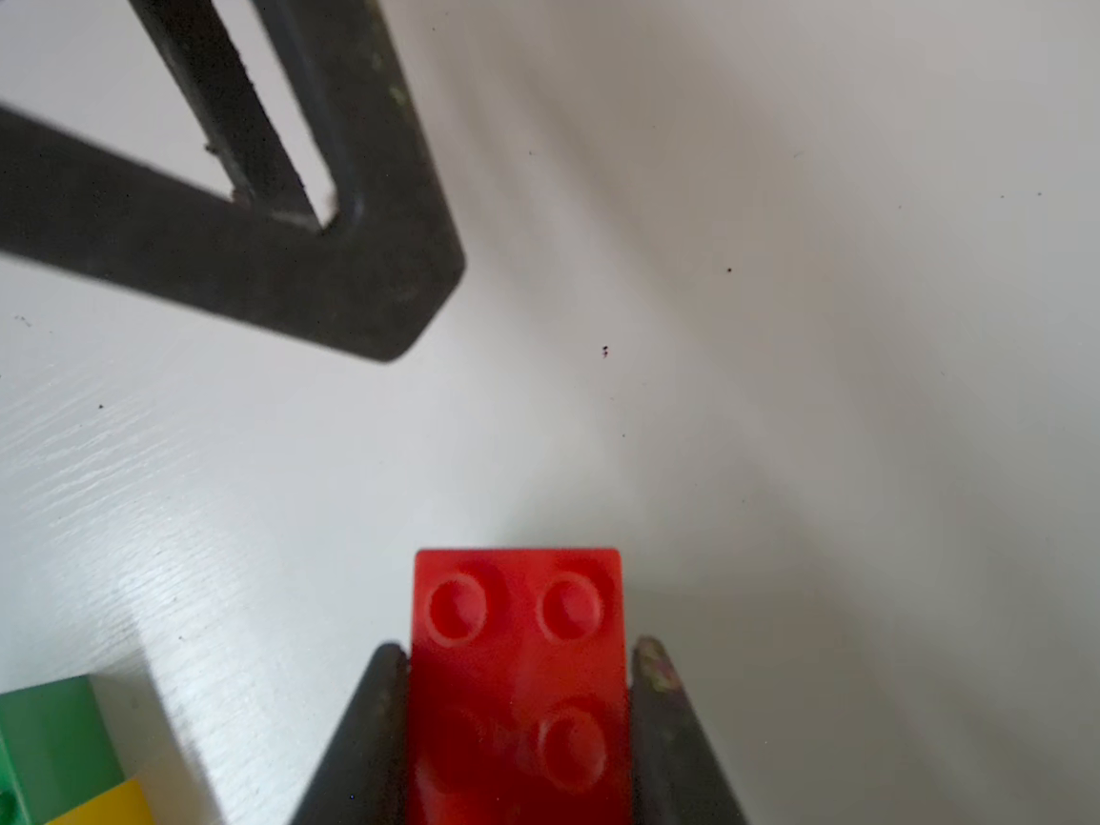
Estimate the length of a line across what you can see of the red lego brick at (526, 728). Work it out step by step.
True size ≈ 2.9 cm
Edge pixels: (408, 728), (627, 728)
Size in the image = 627 - 408 = 219 px
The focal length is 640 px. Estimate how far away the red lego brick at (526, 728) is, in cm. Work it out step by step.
Depth = focal length * true size / size in the image = 640 * 2.9 / 219 = 8.5 cm
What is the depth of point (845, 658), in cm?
19.9
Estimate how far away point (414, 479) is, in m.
0.212
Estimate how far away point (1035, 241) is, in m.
0.249
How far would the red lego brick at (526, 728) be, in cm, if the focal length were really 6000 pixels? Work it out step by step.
Depth = focal length * true size / size in the image = 6000 * 2.9 / 219 = 79.5 cm
